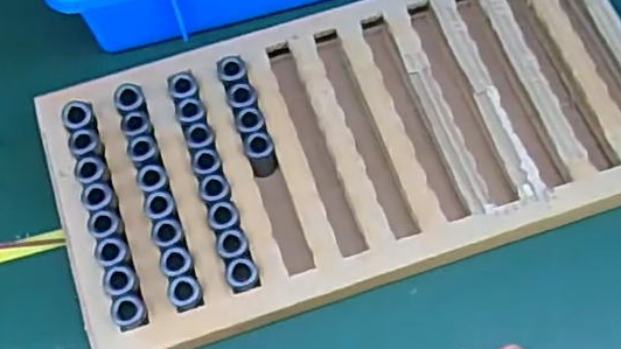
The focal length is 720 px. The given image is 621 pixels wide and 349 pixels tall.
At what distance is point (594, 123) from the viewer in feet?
1.388

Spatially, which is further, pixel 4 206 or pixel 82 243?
pixel 4 206

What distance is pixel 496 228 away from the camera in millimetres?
398

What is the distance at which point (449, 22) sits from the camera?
451 millimetres

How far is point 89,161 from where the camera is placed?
412 mm

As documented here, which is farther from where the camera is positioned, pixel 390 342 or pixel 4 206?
pixel 4 206

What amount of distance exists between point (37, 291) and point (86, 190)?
0.065 m

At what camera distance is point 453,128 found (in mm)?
428

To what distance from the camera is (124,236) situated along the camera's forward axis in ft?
1.324

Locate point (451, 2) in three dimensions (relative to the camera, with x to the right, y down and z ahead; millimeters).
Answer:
(89, -108, 456)

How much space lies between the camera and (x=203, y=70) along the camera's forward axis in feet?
1.447

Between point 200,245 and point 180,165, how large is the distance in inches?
2.02

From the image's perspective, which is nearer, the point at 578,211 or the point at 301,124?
the point at 578,211

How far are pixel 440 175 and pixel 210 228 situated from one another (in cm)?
14.0

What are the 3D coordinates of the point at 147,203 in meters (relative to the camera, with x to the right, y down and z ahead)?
(-0.090, 0.016, 0.400)

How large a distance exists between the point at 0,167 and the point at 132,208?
9.7cm

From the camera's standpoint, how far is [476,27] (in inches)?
17.99

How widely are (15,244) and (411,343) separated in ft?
0.783

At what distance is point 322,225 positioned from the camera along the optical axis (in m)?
0.399

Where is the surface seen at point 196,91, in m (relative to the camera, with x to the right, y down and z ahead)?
(-0.067, -0.049, 0.432)

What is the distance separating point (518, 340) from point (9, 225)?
307 mm
